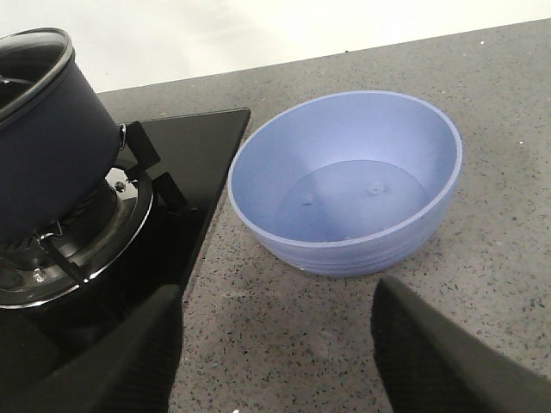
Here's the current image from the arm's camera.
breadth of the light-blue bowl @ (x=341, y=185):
13.7 cm.
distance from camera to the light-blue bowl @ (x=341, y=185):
33.5 cm.
